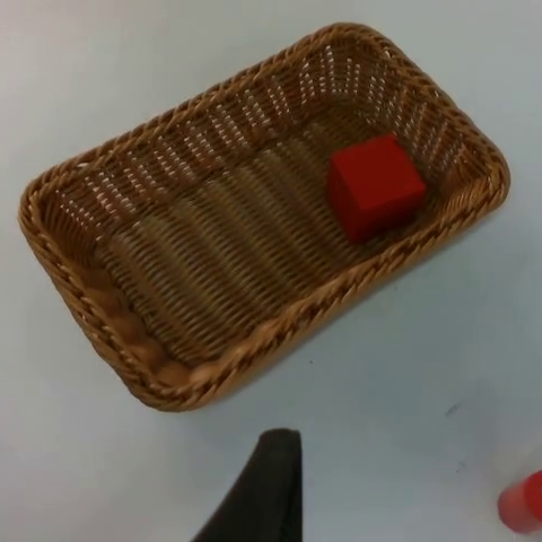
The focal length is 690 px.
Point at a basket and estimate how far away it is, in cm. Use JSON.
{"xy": [78, 294], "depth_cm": 42.1}
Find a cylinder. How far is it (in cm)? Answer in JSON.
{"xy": [536, 499], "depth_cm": 37.8}
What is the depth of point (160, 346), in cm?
45.9
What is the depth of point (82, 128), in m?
0.55
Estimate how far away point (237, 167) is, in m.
0.53
